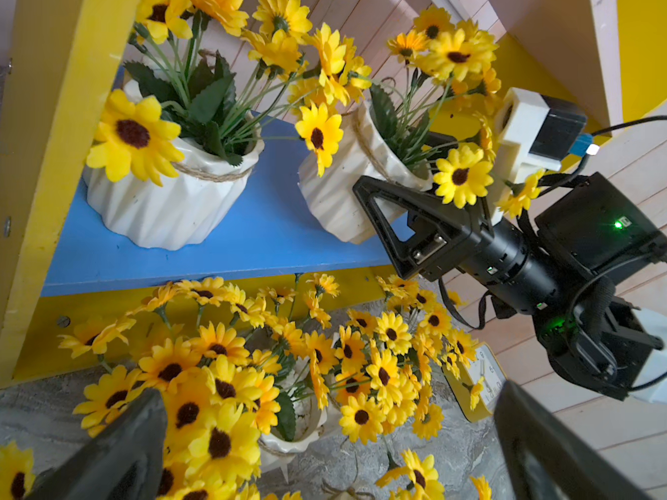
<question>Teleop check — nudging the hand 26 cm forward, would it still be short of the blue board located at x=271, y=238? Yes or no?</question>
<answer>no</answer>
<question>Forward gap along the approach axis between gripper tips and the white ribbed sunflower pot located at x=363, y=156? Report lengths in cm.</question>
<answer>Close to 18.4 cm.</answer>
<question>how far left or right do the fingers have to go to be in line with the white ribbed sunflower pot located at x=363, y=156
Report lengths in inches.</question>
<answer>1.0 in to the right.</answer>
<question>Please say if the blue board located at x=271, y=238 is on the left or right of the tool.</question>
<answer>My answer: left.</answer>
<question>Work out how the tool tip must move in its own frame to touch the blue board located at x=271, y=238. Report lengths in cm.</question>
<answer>It's 5.2 cm to the left, 6.4 cm down and 18.6 cm forward in the gripper's frame.</answer>
